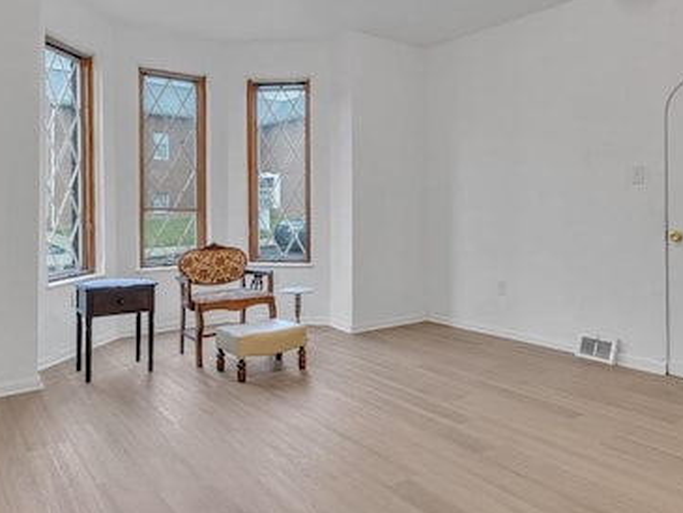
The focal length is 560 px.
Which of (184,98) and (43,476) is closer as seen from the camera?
(43,476)

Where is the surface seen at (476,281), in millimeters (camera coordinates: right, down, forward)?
(1272, 226, 5274)

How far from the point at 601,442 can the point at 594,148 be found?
2.35 meters

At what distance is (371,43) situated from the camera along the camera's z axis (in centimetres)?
526

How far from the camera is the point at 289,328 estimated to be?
13.4 feet

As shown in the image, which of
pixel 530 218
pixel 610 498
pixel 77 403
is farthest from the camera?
pixel 530 218

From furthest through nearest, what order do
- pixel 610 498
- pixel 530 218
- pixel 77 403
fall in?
pixel 530 218, pixel 77 403, pixel 610 498

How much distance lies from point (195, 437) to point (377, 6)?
345 centimetres

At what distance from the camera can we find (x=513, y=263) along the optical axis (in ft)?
16.1

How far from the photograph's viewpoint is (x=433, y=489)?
7.89ft

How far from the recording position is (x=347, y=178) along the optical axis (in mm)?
5286

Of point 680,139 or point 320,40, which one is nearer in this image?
point 680,139

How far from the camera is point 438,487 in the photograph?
2.42 metres

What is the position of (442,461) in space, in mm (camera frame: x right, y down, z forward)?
(471, 938, 2659)

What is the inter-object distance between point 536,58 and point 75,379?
4.31 metres

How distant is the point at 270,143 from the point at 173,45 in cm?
129

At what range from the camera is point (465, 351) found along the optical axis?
4.62 m

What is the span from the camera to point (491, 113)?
5026 mm

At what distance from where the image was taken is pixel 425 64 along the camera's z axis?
5.65 m

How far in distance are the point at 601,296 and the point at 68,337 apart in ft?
13.5

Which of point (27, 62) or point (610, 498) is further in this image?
point (27, 62)

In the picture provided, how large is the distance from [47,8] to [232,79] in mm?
1842

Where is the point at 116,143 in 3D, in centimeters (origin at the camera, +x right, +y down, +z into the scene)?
(-198, -101, 501)
